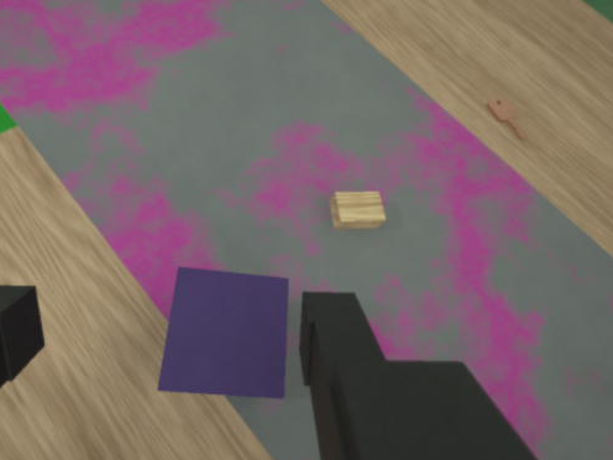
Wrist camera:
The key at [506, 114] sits thirty-five centimetres from the camera.
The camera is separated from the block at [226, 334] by seventeen centimetres.
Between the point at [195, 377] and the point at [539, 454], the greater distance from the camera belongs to the point at [539, 454].
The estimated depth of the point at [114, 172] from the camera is twenty-four centimetres.
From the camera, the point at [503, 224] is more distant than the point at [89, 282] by nine centimetres.
